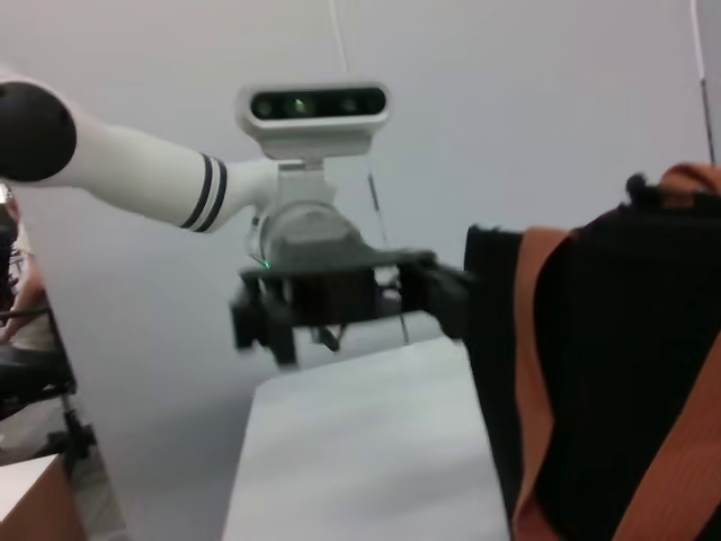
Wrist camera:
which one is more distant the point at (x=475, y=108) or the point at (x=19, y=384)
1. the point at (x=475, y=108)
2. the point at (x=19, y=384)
2.
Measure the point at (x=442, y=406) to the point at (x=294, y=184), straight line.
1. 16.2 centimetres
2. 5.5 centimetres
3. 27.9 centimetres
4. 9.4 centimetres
3.
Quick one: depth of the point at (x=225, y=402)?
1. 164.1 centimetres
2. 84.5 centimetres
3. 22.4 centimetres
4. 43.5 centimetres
2.
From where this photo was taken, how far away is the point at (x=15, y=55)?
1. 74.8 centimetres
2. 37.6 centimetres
1.
